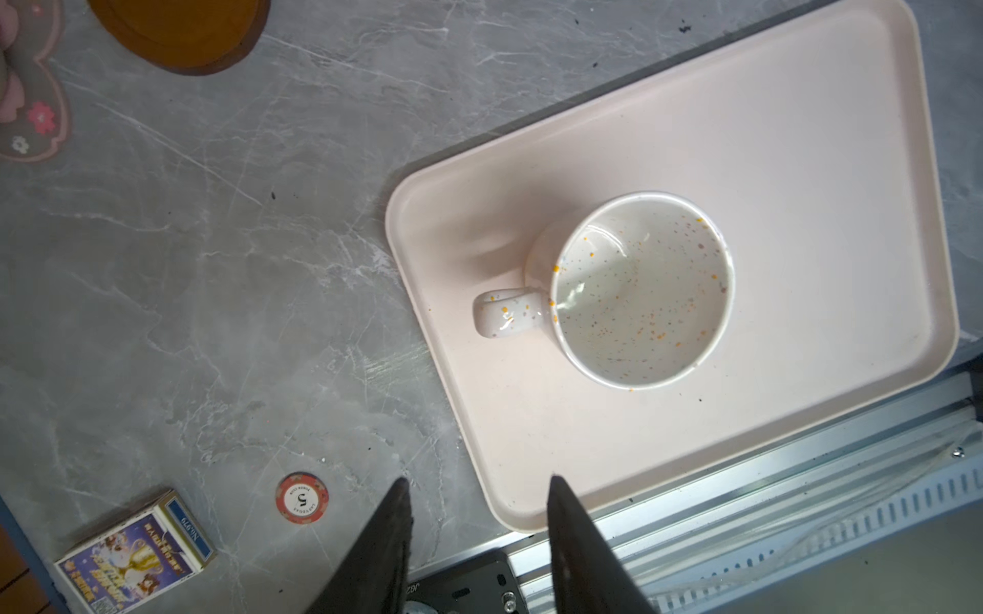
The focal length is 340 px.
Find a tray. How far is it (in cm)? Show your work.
Position in the image: (783, 129)
Endpoints: (632, 84), (771, 440)
Apparent span = √((771 - 632)² + (440 - 84)²) = 382 px
Physical span ≈ 27.8 cm
Depth = focal length · physical span / apparent span = 340 · 27.8 / 382 = 24.7 cm
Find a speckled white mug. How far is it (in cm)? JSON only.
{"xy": [629, 267], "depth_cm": 24.8}
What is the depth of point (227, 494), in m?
0.27
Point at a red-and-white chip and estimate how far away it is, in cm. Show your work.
Position in the image: (302, 493)
Endpoints: (278, 486), (324, 509)
Apparent span = √((324 - 278)² + (509 - 486)²) = 51 px
Physical span ≈ 3.9 cm
Depth = focal length · physical span / apparent span = 340 · 3.9 / 51 = 26.0 cm
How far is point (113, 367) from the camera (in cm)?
25.3
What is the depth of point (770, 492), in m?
0.29
